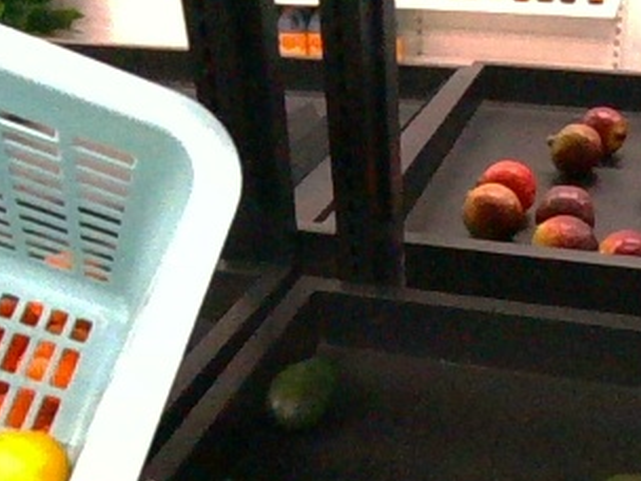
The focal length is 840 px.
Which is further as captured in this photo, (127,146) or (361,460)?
(361,460)

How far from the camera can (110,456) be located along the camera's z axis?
0.272 meters

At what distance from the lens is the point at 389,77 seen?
2.781 ft

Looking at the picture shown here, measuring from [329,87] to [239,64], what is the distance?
0.300 feet

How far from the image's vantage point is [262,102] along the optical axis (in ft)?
2.878

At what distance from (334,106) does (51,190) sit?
50.5cm

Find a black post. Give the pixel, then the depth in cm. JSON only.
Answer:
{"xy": [359, 30], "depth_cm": 82.2}

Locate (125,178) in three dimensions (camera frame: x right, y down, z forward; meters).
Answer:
(-0.077, -0.024, 0.356)

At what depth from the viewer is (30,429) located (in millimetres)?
445

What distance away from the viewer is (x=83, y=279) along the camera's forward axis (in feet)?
1.530

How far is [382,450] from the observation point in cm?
74.3

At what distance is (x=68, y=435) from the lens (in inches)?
17.60

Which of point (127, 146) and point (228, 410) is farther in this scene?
point (228, 410)

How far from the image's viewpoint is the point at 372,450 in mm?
744

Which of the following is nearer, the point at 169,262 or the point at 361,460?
the point at 169,262

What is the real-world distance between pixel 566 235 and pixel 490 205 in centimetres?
11.9

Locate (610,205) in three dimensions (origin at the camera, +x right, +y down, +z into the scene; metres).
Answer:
(0.388, -0.048, 1.094)

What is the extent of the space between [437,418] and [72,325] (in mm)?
404
